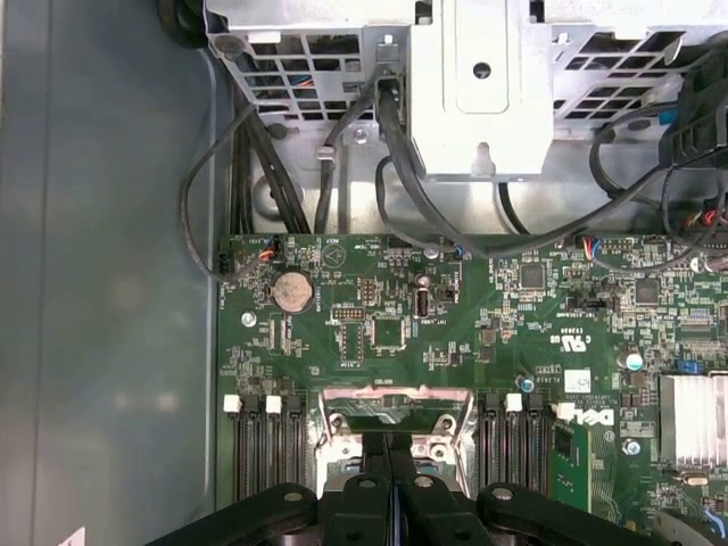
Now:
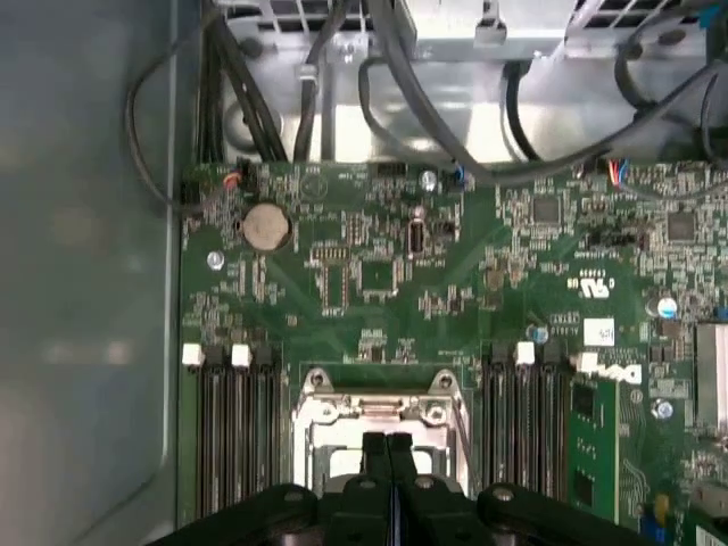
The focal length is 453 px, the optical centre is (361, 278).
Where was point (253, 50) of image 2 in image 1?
[278, 133]
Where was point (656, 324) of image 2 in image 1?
[626, 374]
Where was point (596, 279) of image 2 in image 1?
[575, 336]
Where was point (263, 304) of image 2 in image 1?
[290, 357]
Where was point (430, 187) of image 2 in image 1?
[433, 256]
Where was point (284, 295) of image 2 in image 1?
[308, 349]
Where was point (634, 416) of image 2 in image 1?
[607, 453]
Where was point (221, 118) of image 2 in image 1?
[250, 191]
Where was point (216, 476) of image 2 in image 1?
hidden
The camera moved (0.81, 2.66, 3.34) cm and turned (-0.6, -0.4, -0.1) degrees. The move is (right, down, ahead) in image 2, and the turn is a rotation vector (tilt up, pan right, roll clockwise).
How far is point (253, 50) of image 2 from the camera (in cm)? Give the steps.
Same point in image 1: (278, 133)
Lens distortion: small
Corrected for the turn = (278, 133) rotated by (0.6, 0.4, 0.1) degrees = (281, 128)
Parallax in y = 128 − 50 = 78 px
Pixels from centre = 128 − 278 = -150 px
Depth = (focal length × move down − pixels from centre × move ahead) / parallax = (453 × 2.66 − (-150) × 3.34) / 78 = (1204.98 − (-501)) / 78 = 1705.98 / 78 = 21.9 cm
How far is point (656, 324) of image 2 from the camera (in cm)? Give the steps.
Same point in image 1: (626, 374)
Lens distortion: small
Corrected for the turn = (626, 374) rotated by (0.6, 0.4, 0.1) degrees = (630, 370)
Parallax in y = 370 − 324 = 46 px
Pixels from centre = 370 − 278 = 92 px
Depth = (focal length × move down − pixels from centre × move ahead) / parallax = (453 × 2.66 − 92 × 3.34) / 46 = (1204.98 − 307.28) / 46 = 897.7 / 46 = 19.5 cm
